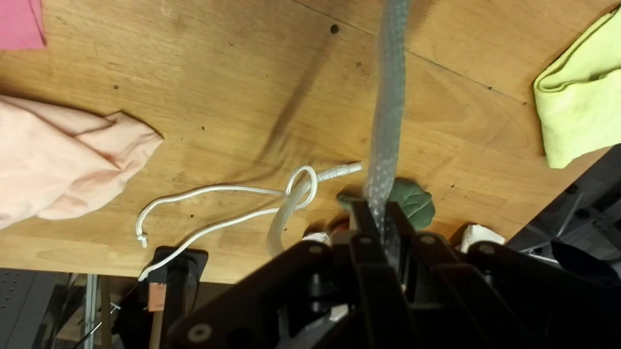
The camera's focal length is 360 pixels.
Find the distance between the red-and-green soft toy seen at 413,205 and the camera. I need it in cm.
roughly 53 cm
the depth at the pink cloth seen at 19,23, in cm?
roughly 30 cm
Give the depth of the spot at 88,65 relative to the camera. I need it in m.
roughly 0.34 m
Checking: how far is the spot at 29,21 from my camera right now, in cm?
roughly 30 cm
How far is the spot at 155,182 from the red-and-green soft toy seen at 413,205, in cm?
roughly 36 cm
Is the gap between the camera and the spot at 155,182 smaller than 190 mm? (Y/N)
N
